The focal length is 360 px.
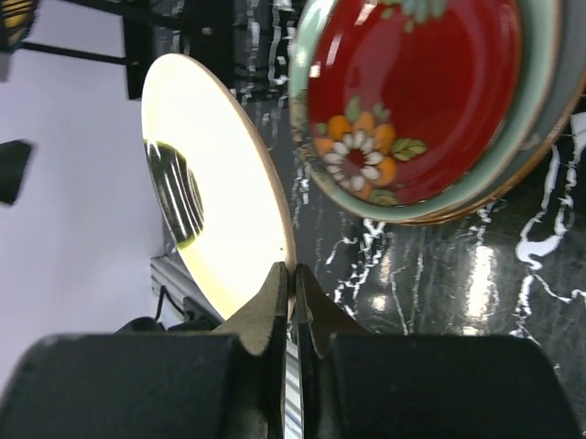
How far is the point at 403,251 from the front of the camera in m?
0.297

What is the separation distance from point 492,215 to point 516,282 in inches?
1.82

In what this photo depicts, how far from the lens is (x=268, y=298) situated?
0.101 metres

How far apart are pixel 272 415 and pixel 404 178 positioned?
7.90 inches

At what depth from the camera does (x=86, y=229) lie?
2.409 feet

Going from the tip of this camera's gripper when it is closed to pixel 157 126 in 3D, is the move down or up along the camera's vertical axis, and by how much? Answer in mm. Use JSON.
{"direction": "up", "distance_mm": 77}

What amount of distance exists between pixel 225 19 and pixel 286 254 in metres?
0.363

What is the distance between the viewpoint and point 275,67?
1.301 feet

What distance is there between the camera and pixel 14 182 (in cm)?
33.6

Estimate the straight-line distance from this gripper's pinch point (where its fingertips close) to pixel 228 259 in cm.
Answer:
7.2

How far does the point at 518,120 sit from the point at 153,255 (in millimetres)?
803

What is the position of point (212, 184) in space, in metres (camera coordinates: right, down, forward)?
(-0.048, -0.022, 0.206)

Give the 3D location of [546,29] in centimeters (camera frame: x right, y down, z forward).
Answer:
(11.6, -9.0, 16.5)

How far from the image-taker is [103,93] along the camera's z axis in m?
0.698

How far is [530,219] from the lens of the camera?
221 millimetres

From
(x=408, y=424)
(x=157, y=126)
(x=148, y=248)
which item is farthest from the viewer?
(x=148, y=248)

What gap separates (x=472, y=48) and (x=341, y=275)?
0.745ft

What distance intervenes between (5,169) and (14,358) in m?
0.570

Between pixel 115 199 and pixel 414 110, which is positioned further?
pixel 115 199

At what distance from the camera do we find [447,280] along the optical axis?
270 mm

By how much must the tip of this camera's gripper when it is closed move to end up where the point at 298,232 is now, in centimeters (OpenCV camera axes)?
(0.4, -0.9, 25.2)

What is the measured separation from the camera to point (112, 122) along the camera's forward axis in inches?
28.31

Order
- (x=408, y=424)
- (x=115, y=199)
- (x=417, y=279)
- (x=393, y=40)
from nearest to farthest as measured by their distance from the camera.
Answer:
(x=408, y=424), (x=393, y=40), (x=417, y=279), (x=115, y=199)

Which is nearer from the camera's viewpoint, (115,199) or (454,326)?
(454,326)

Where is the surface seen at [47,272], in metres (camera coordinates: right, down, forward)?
(-0.497, 0.097, 0.706)

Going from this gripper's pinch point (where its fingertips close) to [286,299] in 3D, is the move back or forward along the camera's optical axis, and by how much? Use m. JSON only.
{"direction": "back", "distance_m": 0.046}

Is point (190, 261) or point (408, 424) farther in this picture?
point (190, 261)
